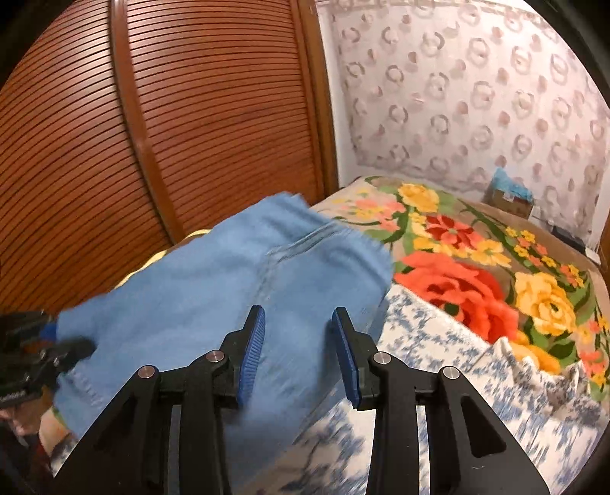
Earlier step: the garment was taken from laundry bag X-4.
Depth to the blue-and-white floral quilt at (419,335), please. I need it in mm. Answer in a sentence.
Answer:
From the lens, the blue-and-white floral quilt at (419,335) is about 444 mm away.
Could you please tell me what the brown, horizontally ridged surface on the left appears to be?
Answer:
A slatted wooden panel
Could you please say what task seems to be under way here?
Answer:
Handling or folding a garment
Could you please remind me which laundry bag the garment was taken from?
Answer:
The garment was taken from laundry bag X-4.
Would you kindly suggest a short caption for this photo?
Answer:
Gripper handling fabric on a bed
